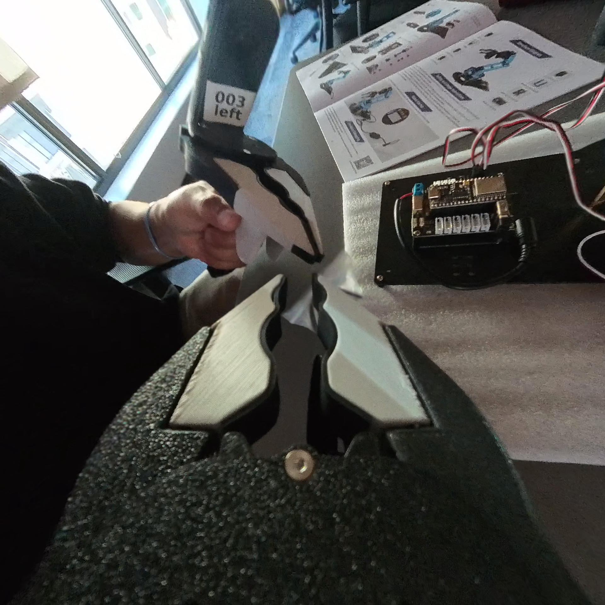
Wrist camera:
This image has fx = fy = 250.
- viewer distance to the bag at (342, 270): 25 centimeters
- viewer distance to the white foam sheet at (458, 343): 18 centimeters
- viewer distance to the open booklet at (409, 82): 37 centimeters
- viewer distance to the circuit board at (458, 212): 20 centimeters
- viewer distance to the surface at (232, 595): 4 centimeters
- viewer distance to the surface at (464, 231): 19 centimeters
- excess range of the surface at (338, 36) relative to the surface at (234, 354): 120 centimeters
- the surface at (396, 425) distance from lens: 6 centimeters
